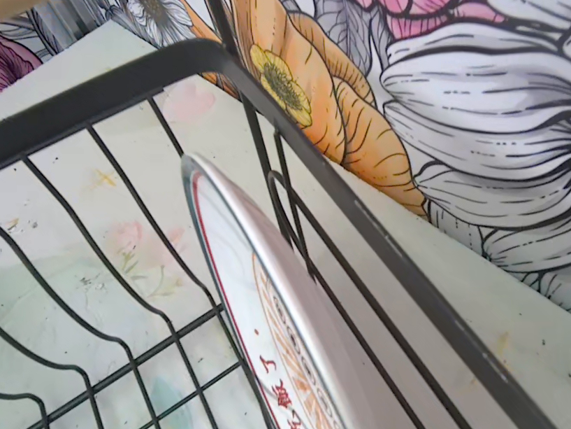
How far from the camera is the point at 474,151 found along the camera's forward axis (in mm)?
241

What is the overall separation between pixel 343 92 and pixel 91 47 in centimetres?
35.7

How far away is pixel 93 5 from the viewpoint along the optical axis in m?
0.594

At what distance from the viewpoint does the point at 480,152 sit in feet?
0.782

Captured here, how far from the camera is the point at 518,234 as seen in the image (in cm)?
25.6

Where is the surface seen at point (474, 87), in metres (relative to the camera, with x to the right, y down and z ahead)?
(0.090, -0.055, 0.215)

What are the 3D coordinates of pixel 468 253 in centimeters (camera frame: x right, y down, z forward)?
(11.8, 2.4, 28.4)

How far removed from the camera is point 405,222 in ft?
1.025

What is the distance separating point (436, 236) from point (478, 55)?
12.6cm

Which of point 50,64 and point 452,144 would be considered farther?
point 50,64

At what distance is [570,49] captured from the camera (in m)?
0.167

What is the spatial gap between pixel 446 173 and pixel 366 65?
7.5 centimetres

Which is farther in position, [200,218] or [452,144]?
[452,144]

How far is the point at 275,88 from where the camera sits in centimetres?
38.0

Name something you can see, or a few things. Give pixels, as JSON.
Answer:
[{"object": "on-edge sunburst plate", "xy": [306, 392]}]

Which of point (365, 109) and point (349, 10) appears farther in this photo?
point (365, 109)

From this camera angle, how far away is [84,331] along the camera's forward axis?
1.099ft

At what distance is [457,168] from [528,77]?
79 mm
